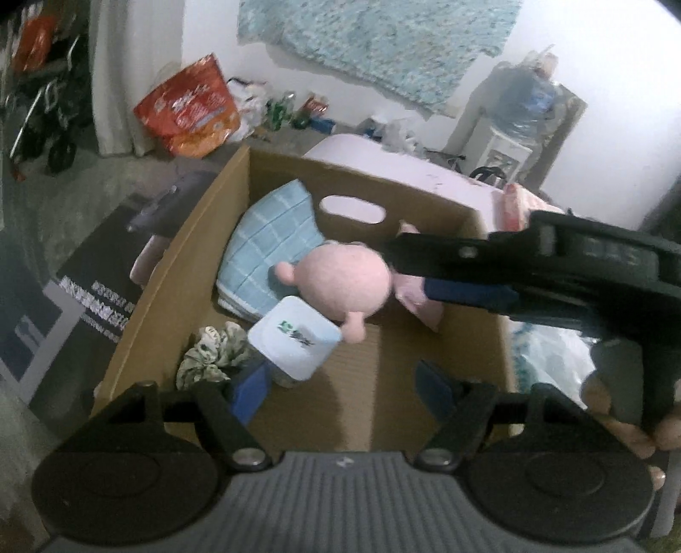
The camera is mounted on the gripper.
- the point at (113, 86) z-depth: 86.5 centimeters.
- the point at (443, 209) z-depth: 36.6 centimeters.
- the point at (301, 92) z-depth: 154.7 centimeters.
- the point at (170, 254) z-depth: 21.9 centimeters.
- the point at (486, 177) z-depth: 141.7 centimeters.
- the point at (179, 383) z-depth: 24.6 centimeters.
